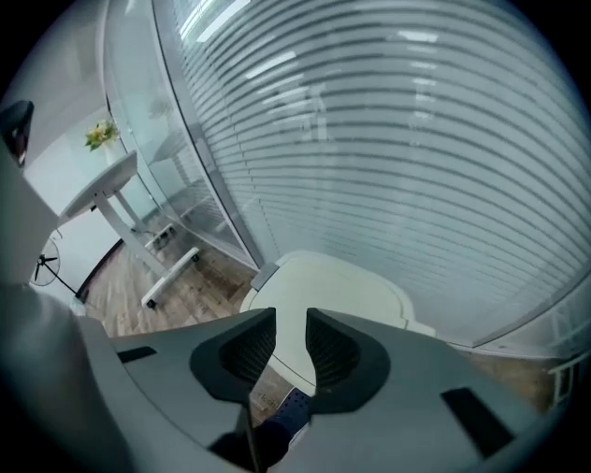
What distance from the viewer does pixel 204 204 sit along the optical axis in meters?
0.587

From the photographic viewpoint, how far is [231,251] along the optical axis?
2.734ft

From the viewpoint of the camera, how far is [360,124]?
143 mm

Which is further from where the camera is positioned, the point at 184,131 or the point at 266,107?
the point at 184,131

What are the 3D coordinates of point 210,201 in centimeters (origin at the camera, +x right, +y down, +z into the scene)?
(-34.8, -14.4, 52.3)

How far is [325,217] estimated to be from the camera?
0.289 m

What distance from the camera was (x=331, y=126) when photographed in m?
0.165

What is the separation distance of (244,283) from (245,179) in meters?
0.577

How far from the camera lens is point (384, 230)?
0.231m

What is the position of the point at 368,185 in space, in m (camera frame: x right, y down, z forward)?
(0.113, -0.079, 0.196)

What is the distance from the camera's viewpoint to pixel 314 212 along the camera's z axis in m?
0.296

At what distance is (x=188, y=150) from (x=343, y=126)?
0.509 m

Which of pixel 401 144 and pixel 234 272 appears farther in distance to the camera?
pixel 234 272

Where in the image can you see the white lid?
(342, 292)

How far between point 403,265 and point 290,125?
0.343 meters

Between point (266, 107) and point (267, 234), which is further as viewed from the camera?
point (267, 234)

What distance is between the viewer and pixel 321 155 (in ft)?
0.672

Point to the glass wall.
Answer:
(391, 136)

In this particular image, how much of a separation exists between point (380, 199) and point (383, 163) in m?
0.060
